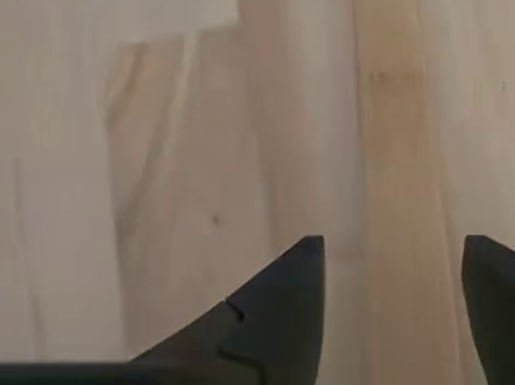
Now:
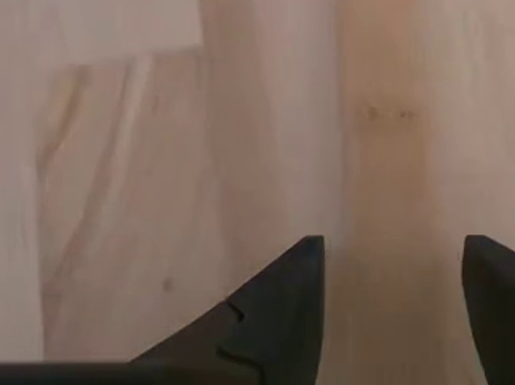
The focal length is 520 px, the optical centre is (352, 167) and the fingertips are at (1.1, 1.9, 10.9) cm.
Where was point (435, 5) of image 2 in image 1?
out of view
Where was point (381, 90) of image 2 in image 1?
[389, 59]
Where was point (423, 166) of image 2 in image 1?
[425, 122]
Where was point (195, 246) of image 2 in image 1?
[240, 192]
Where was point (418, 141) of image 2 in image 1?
[420, 100]
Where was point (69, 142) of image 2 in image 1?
[131, 109]
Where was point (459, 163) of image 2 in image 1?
[456, 119]
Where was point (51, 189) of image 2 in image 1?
[117, 144]
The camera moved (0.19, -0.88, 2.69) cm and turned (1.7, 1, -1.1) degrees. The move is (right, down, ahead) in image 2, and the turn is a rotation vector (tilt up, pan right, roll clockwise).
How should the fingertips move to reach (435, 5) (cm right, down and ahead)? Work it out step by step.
In image 1: out of view, so can't triangulate
Estimated depth ≈ 13.6 cm
Right of the camera = (x − centre x) × depth / focal length = (435 − 352) × 13.6 / 520 = 2.2 cm
Down from the camera = (y − centre y) × depth / focal length = (5 − 167) × 13.6 / 520 = -4.2 cm
Offset = (right, down, depth) − fingertips = (2.2, -4.2, 13.6) − (1.1, 1.9, 10.9) = (1.1, -6.1, 2.7) cm
Between the fingers? no
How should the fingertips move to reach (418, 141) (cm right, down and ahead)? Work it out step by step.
In image 1: (420, 100)
Lens distortion: small
Without the rotation = (420, 100) rotated by (-1.7, -1, 1.1) degrees = (412, 117)
Shift in y = 117 − 141 = -24 px
Pixels from centre = 117 − 167 = -50 px
Depth = (focal length × move down − pixels from centre × move ahead) / shift = (520 × (-0.88) − (-50) × 2.69) / (-24) = (-457.6 − (-134.5)) / (-24) = -323.1 / (-24) = 13.5 cm
Right of the camera = (x − centre x) × depth / focal length = (418 − 352) × 13.5 / 520 = 1.7 cm
Down from the camera = (y − centre y) × depth / focal length = (141 − 167) × 13.5 / 520 = -0.7 cm
Offset = (right, down, depth) − fingertips = (1.7, -0.7, 13.5) − (1.1, 1.9, 10.9) = (0.6, -2.6, 2.6) cm
Between the fingers? no
